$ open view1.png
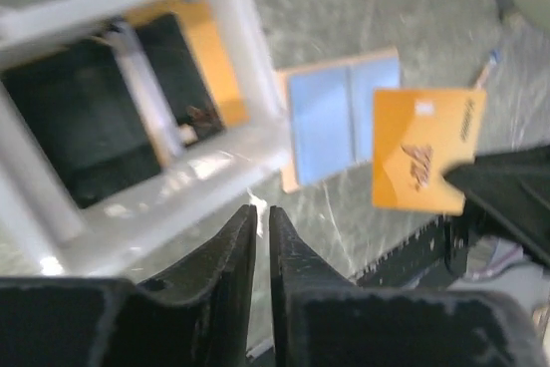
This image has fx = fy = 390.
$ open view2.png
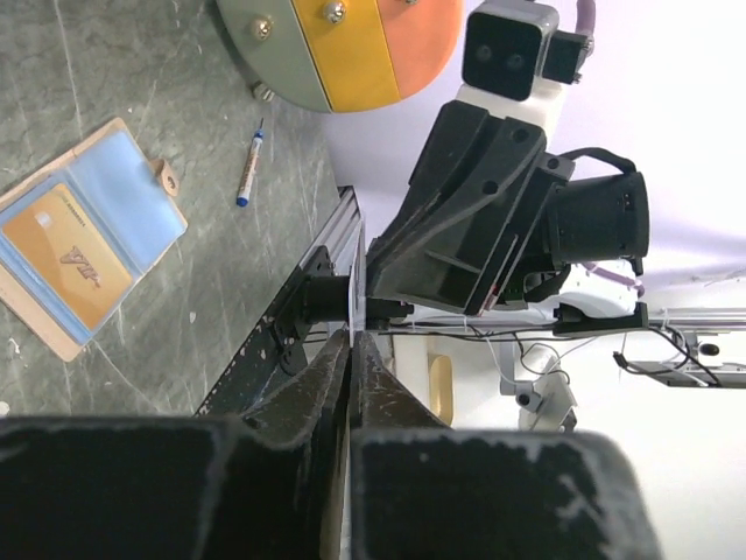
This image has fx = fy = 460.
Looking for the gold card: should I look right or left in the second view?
left

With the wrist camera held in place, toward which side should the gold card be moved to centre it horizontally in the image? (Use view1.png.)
left

